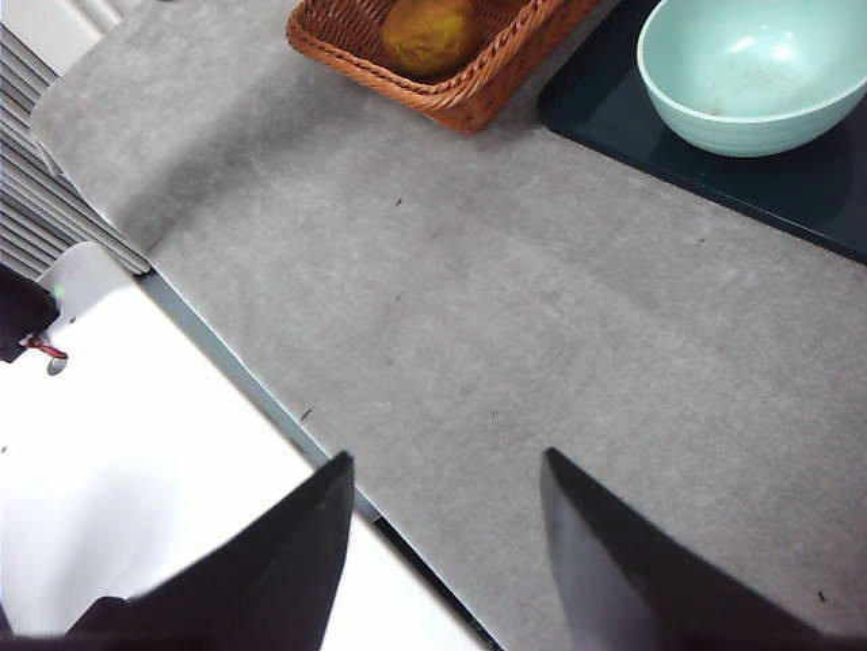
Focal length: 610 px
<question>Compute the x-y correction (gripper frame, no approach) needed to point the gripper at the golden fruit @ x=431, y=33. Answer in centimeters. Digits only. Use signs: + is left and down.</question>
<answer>(0.9, -10.6)</answer>
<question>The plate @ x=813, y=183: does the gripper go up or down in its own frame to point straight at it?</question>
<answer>up</answer>
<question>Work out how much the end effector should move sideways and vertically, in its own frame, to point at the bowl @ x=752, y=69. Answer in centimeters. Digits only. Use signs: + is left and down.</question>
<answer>(-18.4, -8.1)</answer>
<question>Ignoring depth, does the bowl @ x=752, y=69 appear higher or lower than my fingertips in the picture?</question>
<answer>higher</answer>
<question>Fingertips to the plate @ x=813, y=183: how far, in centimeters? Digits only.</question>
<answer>30.1</answer>
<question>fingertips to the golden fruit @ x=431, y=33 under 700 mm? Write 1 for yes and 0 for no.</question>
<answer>1</answer>
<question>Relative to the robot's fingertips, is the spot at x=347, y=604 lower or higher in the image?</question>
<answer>lower</answer>
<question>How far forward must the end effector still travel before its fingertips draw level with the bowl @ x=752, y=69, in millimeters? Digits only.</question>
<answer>292</answer>
